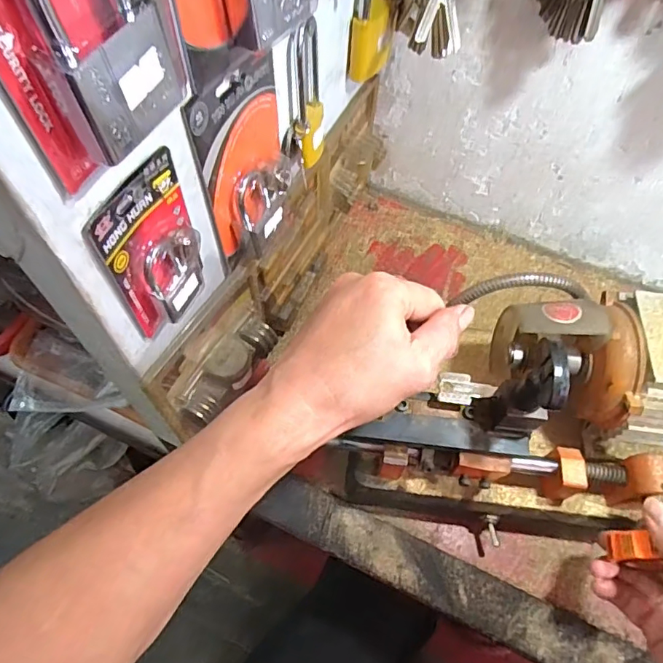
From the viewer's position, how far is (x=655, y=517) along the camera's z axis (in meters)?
0.315

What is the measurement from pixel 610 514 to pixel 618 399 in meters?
0.110

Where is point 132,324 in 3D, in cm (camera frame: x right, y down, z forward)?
(-11.1, -0.4, 28.4)

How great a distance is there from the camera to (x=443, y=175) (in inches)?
22.76

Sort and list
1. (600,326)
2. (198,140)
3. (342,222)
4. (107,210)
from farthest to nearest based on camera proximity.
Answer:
(342,222), (600,326), (198,140), (107,210)

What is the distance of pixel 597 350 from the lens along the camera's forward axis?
35.7cm

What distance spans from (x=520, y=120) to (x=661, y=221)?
17.4cm

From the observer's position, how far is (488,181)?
1.831 ft

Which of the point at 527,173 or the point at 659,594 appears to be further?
the point at 527,173

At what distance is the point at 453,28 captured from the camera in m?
0.385

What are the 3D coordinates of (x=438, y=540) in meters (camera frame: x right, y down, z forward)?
(0.090, 0.176, 0.427)

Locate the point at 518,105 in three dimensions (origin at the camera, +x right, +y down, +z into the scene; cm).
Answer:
(17.6, -21.3, 47.7)

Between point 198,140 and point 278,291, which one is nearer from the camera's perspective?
point 198,140

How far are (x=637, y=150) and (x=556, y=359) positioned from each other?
28.7 cm

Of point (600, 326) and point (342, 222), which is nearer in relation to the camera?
point (600, 326)

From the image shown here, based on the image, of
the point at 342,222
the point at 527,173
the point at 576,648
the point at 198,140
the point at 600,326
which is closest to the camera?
the point at 198,140

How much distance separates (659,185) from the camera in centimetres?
47.5

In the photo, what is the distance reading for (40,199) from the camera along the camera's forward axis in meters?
0.195

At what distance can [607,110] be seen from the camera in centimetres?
44.4

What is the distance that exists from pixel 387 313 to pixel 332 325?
0.098 ft

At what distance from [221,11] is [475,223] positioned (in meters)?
0.438

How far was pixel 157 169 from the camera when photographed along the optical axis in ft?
0.805

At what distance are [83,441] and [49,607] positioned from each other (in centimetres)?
68.3
